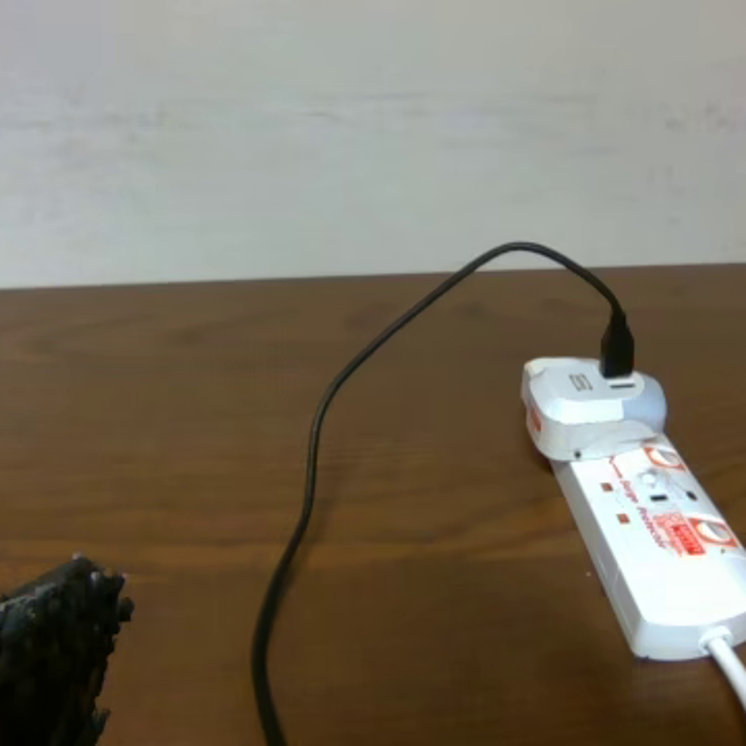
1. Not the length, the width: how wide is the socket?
About 6.5 centimetres
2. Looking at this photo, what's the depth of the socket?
About 30.7 centimetres
